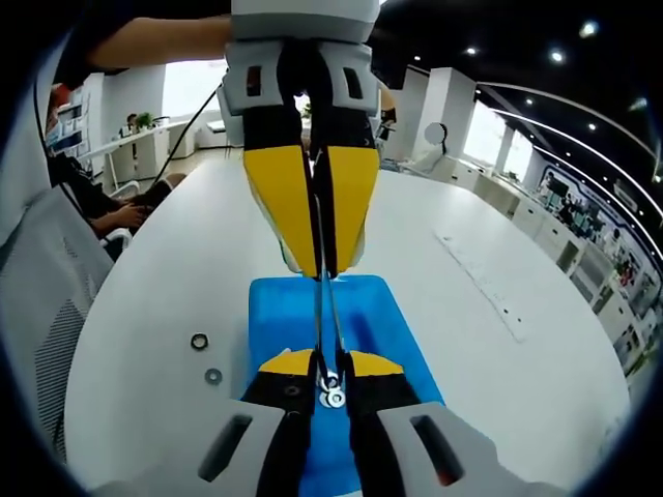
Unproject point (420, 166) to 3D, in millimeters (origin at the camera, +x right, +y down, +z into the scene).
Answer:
(843, -849, 1892)

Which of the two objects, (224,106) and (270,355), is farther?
(270,355)

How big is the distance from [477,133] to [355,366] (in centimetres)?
549.8

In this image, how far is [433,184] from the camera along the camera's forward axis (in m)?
0.81

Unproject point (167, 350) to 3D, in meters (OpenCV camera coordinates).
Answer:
(-0.156, 0.091, 0.147)

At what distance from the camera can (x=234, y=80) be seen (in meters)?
0.07

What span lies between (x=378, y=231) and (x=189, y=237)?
1.057ft

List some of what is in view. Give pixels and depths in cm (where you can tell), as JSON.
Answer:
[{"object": "tweezers", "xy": [319, 298]}, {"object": "white power strip", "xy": [484, 281], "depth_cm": 32.4}]

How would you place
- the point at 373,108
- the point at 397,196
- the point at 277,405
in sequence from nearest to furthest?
the point at 277,405
the point at 373,108
the point at 397,196

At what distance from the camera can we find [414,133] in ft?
12.86

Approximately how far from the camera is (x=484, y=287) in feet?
1.01

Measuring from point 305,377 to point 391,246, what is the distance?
1.000 feet

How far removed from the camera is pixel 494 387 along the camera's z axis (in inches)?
6.39

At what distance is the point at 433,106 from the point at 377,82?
4.49 metres

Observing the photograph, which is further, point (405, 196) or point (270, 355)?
point (405, 196)

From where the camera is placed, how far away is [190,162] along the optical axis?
9.508 ft

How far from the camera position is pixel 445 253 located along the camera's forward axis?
37.5cm

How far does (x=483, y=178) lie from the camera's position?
2.36 meters
